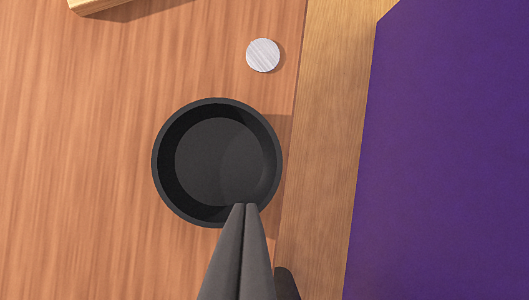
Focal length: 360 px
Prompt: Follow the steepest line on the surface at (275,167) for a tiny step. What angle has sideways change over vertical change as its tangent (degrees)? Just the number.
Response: 19

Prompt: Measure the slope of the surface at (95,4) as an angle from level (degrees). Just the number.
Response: 90

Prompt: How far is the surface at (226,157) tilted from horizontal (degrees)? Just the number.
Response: 0

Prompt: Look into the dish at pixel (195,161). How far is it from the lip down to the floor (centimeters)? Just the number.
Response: 1.7

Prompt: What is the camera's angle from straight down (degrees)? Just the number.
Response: 3

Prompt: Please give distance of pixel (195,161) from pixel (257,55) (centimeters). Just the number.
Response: 8.7

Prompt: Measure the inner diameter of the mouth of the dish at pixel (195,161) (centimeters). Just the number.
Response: 7.8

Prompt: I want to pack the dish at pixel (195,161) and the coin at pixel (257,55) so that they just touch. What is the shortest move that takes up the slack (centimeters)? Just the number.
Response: 3.2

